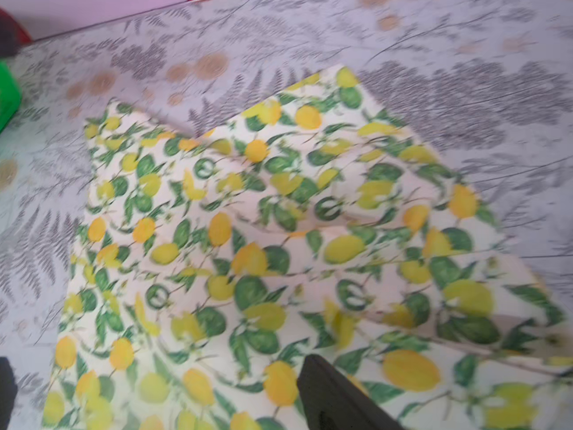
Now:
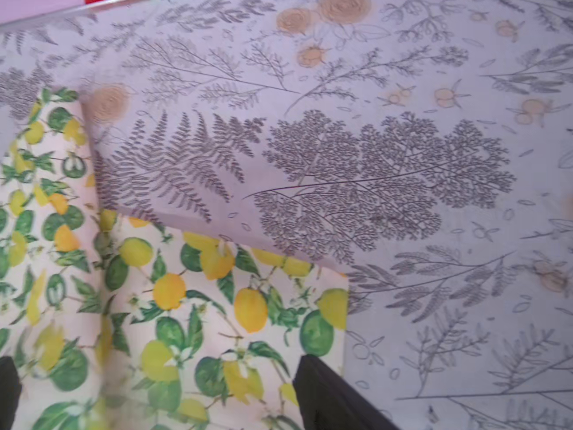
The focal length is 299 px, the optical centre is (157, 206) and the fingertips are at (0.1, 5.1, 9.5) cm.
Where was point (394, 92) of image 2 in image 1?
[465, 44]
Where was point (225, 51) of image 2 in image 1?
[312, 23]
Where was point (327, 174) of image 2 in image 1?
[402, 106]
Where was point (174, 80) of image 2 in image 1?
[268, 46]
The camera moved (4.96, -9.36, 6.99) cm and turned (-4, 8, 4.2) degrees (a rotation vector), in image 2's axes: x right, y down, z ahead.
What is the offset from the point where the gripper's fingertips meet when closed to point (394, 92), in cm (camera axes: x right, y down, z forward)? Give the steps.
Match in image 1: (465, 44)
Lens distortion: small, but non-square pixels can throw off triangulation
Depth ≈ 22.1 cm
Right of the camera ≈ 17.6 cm
Down from the camera ≈ -7.9 cm
From the fingertips = (right, down, depth) - fingertips = (17.6, -7.9, 22.1) - (0.1, 5.1, 9.5) = (17.5, -13.0, 12.6) cm
Between the fingers? no
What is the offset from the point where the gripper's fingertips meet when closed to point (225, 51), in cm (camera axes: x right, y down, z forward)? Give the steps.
Match in image 1: (312, 23)
Lens distortion: small, but non-square pixels can throw off triangulation
Depth ≈ 26.7 cm
Right of the camera ≈ 6.1 cm
Down from the camera ≈ -12.9 cm
From the fingertips = (right, down, depth) - fingertips = (6.1, -12.9, 26.7) - (0.1, 5.1, 9.5) = (6.0, -18.0, 17.2) cm
Between the fingers? no
